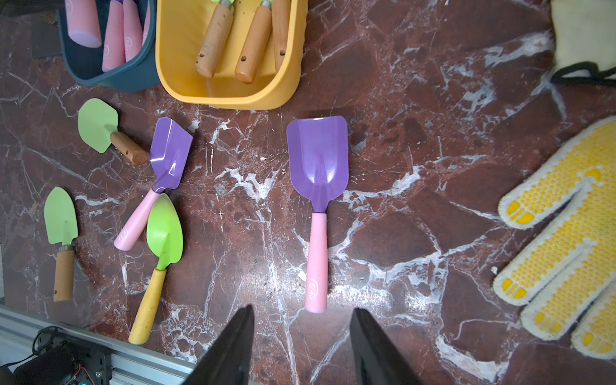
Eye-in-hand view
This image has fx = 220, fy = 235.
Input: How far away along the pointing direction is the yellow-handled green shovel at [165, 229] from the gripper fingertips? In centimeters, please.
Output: 21.1
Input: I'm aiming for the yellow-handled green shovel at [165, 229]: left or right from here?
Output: left
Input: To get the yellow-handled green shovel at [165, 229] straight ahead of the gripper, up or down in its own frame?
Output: down
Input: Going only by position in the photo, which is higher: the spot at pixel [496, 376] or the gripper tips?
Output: the gripper tips
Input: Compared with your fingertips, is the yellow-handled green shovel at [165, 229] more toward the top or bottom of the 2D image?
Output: top
